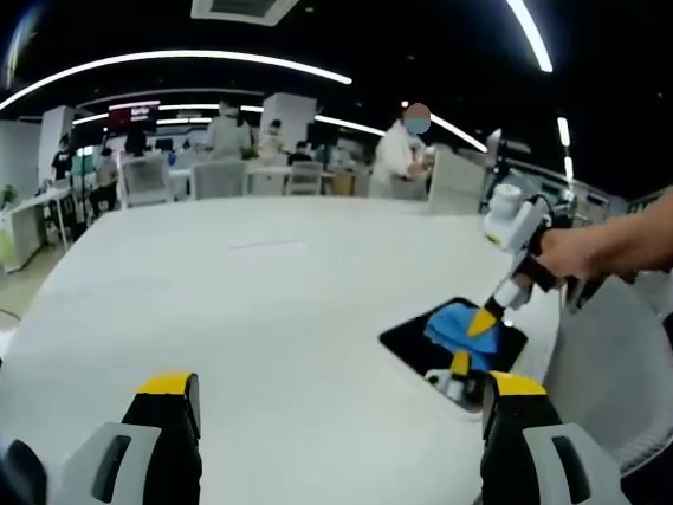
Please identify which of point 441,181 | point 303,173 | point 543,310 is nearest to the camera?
point 543,310

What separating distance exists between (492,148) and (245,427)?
2450 millimetres

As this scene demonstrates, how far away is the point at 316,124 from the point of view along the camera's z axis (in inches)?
168.91

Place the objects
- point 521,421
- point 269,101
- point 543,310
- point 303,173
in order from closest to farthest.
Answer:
point 521,421 → point 543,310 → point 303,173 → point 269,101

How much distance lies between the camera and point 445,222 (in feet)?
3.753

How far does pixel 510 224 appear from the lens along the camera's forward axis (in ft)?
0.842

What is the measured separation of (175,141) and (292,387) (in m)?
5.377

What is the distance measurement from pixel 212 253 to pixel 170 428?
484mm

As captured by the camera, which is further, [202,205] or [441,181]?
[441,181]

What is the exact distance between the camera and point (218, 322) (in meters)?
0.291

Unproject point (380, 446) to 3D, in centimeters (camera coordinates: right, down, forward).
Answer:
(3.8, 16.3, 16.3)

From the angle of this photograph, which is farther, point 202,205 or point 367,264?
point 202,205

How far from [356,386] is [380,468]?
95mm

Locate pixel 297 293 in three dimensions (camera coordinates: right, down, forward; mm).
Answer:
(-61, 65, 386)

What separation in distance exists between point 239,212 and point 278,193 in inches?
96.64

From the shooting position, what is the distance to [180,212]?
0.783m

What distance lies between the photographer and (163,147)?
12.387 ft

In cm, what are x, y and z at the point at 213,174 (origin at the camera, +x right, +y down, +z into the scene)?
(-90.8, -58.7, 163.9)

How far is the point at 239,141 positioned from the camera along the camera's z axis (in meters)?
2.232

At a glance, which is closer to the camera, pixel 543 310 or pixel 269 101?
pixel 543 310

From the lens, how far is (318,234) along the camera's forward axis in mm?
682

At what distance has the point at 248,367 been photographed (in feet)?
0.758

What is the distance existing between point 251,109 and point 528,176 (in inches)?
251.92
